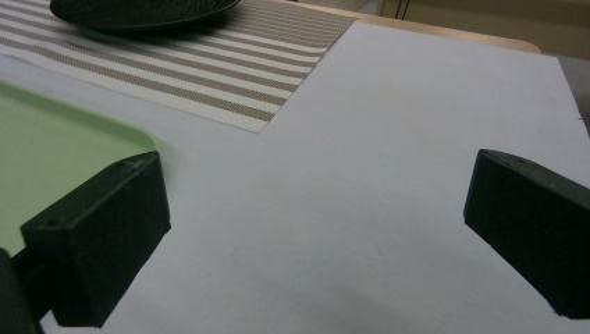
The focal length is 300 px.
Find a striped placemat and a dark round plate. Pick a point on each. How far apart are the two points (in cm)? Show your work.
Striped placemat: pixel (221, 68), depth ≈ 27.3 cm
Dark round plate: pixel (128, 16), depth ≈ 34.1 cm
Gap across the image ≈ 14.8 cm
Depth gap = 34.1 - 27.3 = 6.8 cm
Distance = √(gap across the image² + depth gap²) = √(14.8² + 6.8²) = 16.3 cm
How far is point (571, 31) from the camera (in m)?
1.189
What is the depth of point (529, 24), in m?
1.221
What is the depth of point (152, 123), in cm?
21.5
